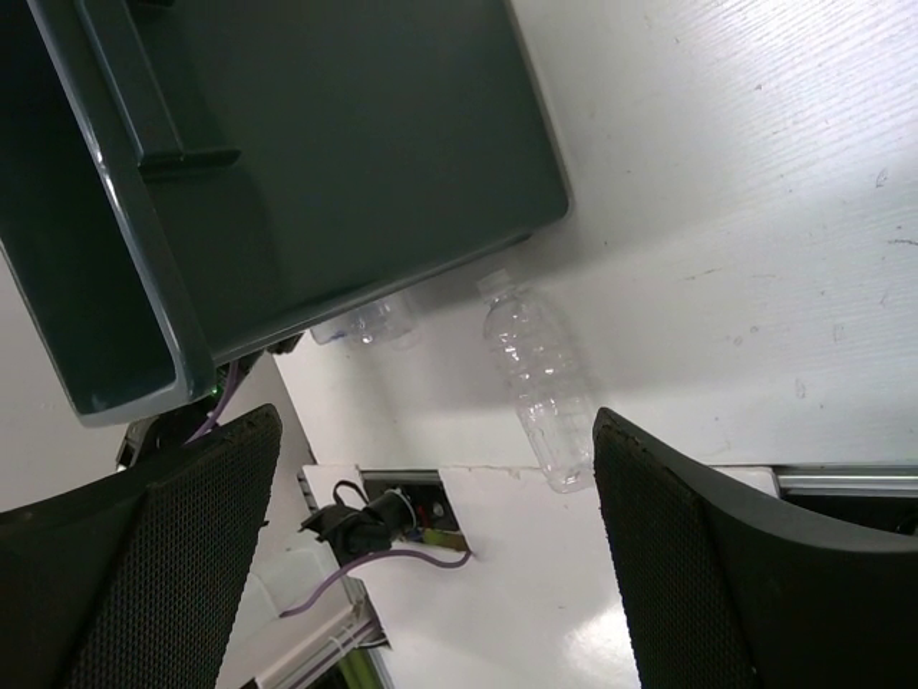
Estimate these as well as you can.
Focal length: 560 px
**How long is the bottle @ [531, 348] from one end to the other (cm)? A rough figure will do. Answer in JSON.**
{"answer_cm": 22}

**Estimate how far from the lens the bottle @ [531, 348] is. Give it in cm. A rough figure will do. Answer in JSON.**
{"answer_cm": 52}

